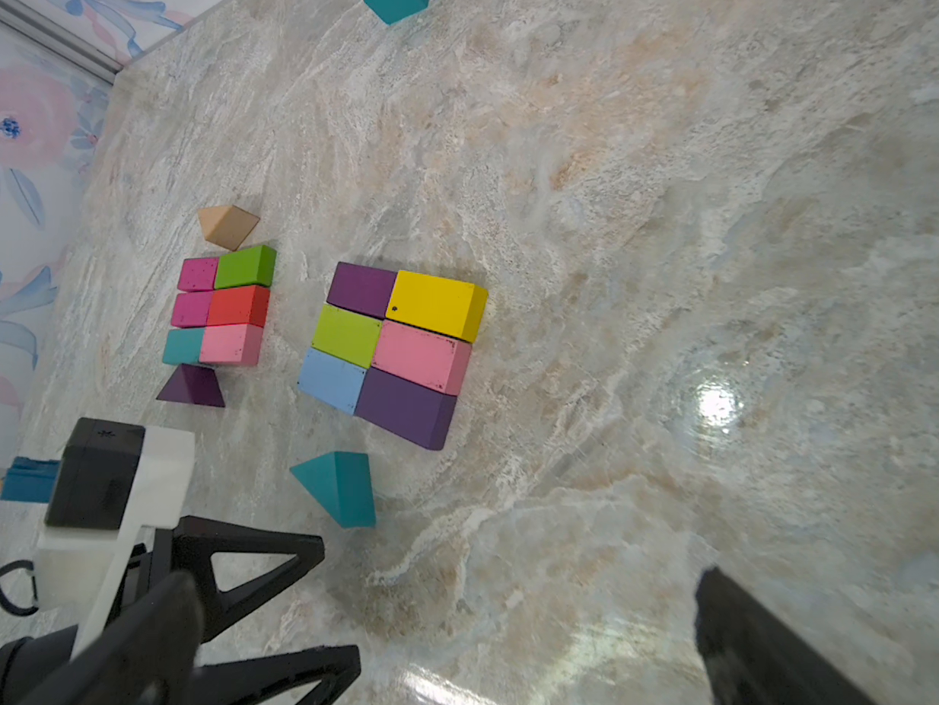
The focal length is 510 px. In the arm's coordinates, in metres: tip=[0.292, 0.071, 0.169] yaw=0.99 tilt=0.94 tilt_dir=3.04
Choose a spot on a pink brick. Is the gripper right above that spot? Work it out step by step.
Pink brick: at (423, 356)
Spot straight below the gripper: (656, 543)
Gap right in the picture ≈ -0.117 m
Gap up in the picture ≈ 0.091 m
Picture right, in the arm's axes = (cos(yaw), sin(yaw)) = (cos(0.99), sin(0.99)) = (0.549, 0.836)
Picture up, in the arm's axes = (-sin(yaw), cos(yaw)) = (-0.836, 0.549)
Move = gap right × picture right + gap up × picture up = -0.117 × (0.549, 0.836) + 0.091 × (-0.836, 0.549) = (-0.140, -0.048) m
New position = tip + move = (0.292, 0.071) + (-0.140, -0.048) = (0.152, 0.023) m
Distance to move = √((-0.140)² + (-0.048)²) = 0.148 m
Lined up (within 0.02 m)? 0.148 ≥ 0.02, so no
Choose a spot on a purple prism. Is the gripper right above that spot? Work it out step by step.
Purple prism: at (398, 404)
Spot straight below the gripper: (656, 543)
Gap right in the picture ≈ -0.135 m
Gap up in the picture ≈ 0.066 m
Picture right, in the arm's axes = (cos(yaw), sin(yaw)) = (cos(0.99), sin(0.99)) = (0.549, 0.836)
Picture up, in the arm's axes = (-sin(yaw), cos(yaw)) = (-0.836, 0.549)
Move = gap right × picture right + gap up × picture up = -0.135 × (0.549, 0.836) + 0.066 × (-0.836, 0.549) = (-0.129, -0.077) m
New position = tip + move = (0.292, 0.071) + (-0.129, -0.077) = (0.163, -0.006) m
Distance to move = √((-0.129)² + (-0.077)²) = 0.150 m
Lined up (within 0.02 m)? 0.150 ≥ 0.02, so no
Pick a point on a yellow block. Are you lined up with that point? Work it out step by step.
Yellow block: at (444, 305)
Spot straight below the gripper: (656, 543)
Gap right in the picture ≈ -0.102 m
Gap up in the picture ≈ 0.117 m
Picture right, in the arm's axes = (cos(yaw), sin(yaw)) = (cos(0.99), sin(0.99)) = (0.549, 0.836)
Picture up, in the arm's axes = (-sin(yaw), cos(yaw)) = (-0.836, 0.549)
Move = gap right × picture right + gap up × picture up = -0.102 × (0.549, 0.836) + 0.117 × (-0.836, 0.549) = (-0.154, -0.021) m
New position = tip + move = (0.292, 0.071) + (-0.154, -0.021) = (0.138, 0.050) m
Distance to move = √((-0.154)² + (-0.021)²) = 0.155 m
Lined up (within 0.02 m)? 0.155 ≥ 0.02, so no
